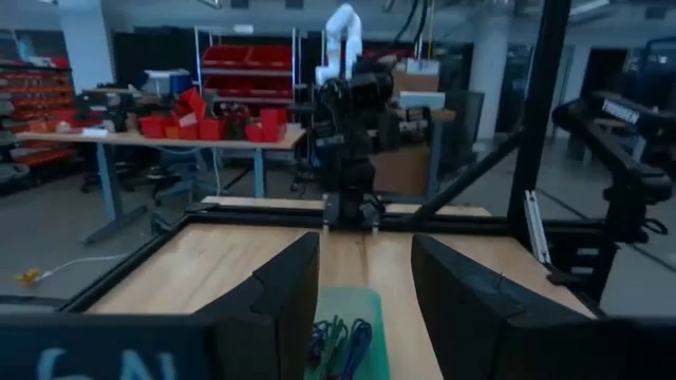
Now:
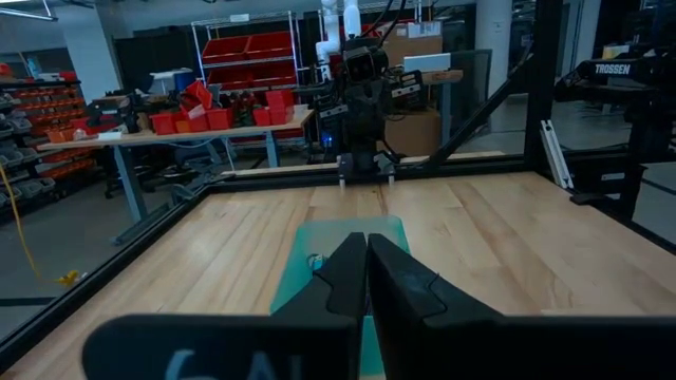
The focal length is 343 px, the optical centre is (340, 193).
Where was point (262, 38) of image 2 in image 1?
[263, 50]
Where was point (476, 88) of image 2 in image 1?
[467, 128]
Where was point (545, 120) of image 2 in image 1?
[529, 190]
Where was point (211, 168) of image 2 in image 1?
[196, 174]
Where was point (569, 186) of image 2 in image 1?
[547, 260]
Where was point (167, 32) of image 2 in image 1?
[168, 32]
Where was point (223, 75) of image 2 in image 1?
[220, 81]
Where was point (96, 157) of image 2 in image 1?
[78, 148]
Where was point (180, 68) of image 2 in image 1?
[177, 68]
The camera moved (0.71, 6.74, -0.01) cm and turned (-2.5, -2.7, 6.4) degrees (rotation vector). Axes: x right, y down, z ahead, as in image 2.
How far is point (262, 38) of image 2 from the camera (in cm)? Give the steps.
In image 1: (263, 50)
Lens distortion: small
Corrected for the turn = (263, 50) rotated by (2.5, 2.7, -6.4) degrees = (262, 42)
Disparity in y = 42 - 38 = 4 px, too small to triangulate
Depth by eye: about 400.6 cm
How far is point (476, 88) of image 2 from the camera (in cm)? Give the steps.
In image 1: (467, 128)
Lens distortion: small
Corrected for the turn = (467, 128) rotated by (2.5, 2.7, -6.4) degrees = (478, 96)
Disparity in y = 96 - 88 = 8 px, too small to triangulate
Depth by eye: about 263.0 cm
